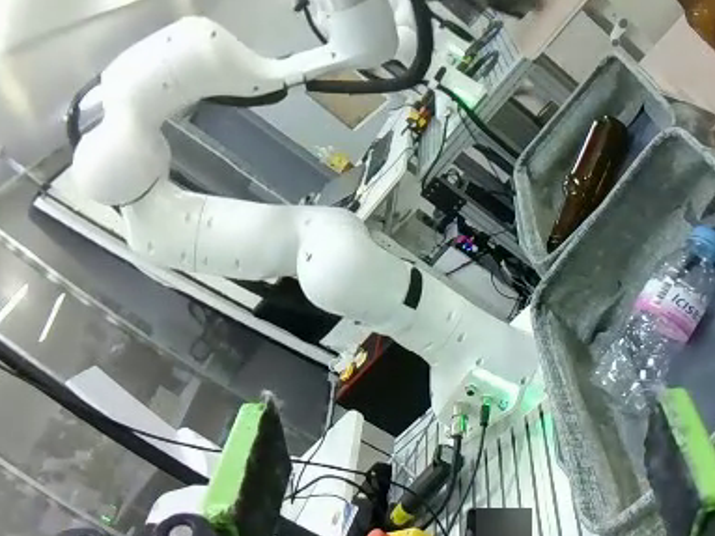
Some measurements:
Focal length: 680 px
Hey, which is nearer the camera, point x=342, y=464 or point x=77, y=226? point x=342, y=464
Distance of point x=98, y=454 from the lens? Depth: 3.8 m.
Estimate the camera's range to point x=152, y=342. I'd estimate 4.5 m.
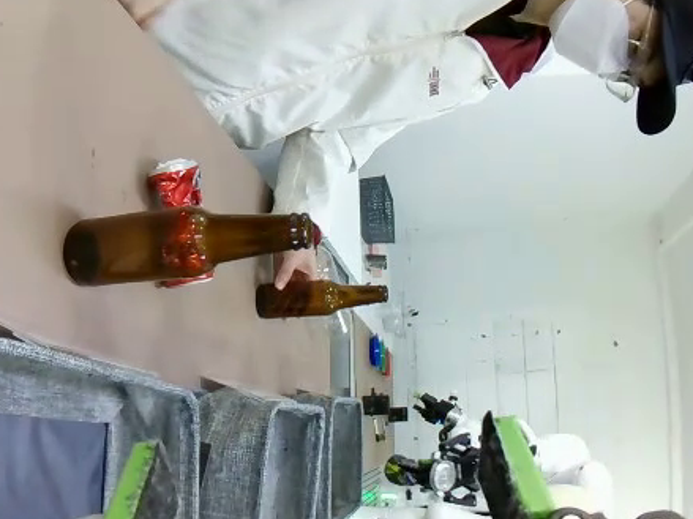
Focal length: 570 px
Hey, which is nearer the camera, point x=150, y=52 or point x=352, y=298? point x=150, y=52
Distance of point x=583, y=240 from the lens? Depth: 3.7 m.
Estimate the camera's range to point x=510, y=232. I'd estimate 3.8 m.
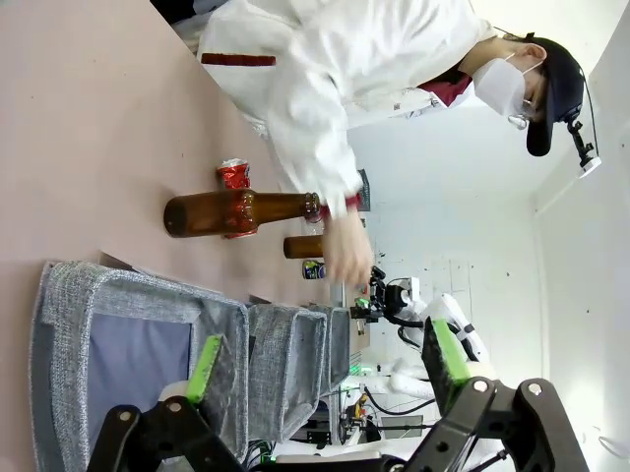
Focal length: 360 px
Hey, which is nearer the camera, point x=571, y=347 or point x=207, y=174? point x=207, y=174
Distance of point x=568, y=167 from the lens? Depth: 2.4 m.
Estimate the camera's range to point x=591, y=366. I'd estimate 2.1 m.
